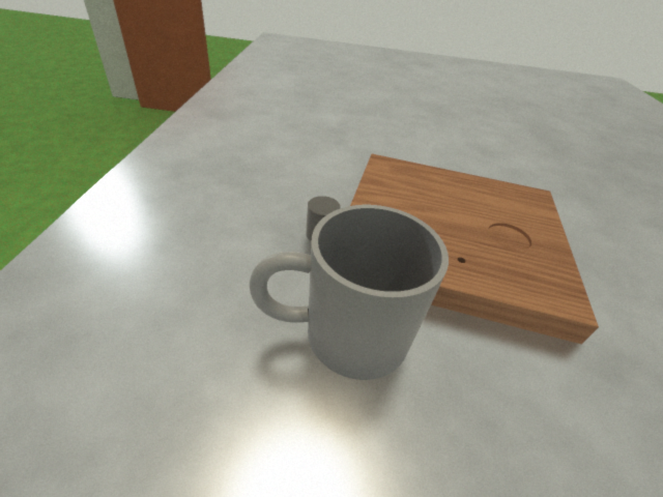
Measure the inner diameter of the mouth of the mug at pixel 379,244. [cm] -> 6.4 cm
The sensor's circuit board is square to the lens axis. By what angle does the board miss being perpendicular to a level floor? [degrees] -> 42°
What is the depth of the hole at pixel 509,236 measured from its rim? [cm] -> 0.3 cm
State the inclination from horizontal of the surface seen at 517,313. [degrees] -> 90°
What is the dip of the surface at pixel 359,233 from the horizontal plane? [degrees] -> 89°
